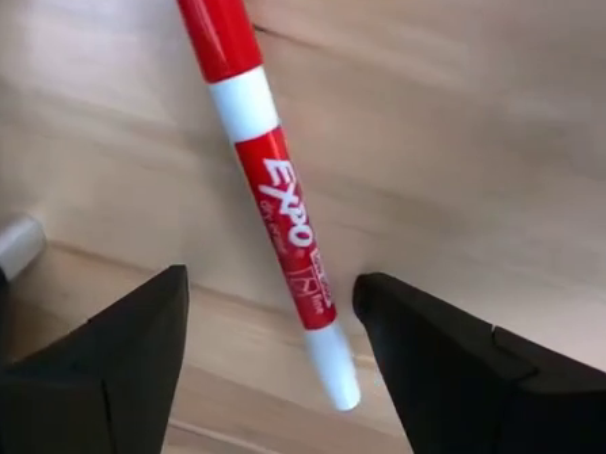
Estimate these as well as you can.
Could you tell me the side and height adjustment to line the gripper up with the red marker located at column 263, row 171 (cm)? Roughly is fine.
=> left: 1, then up: 3
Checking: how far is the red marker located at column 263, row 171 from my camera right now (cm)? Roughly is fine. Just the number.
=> 8
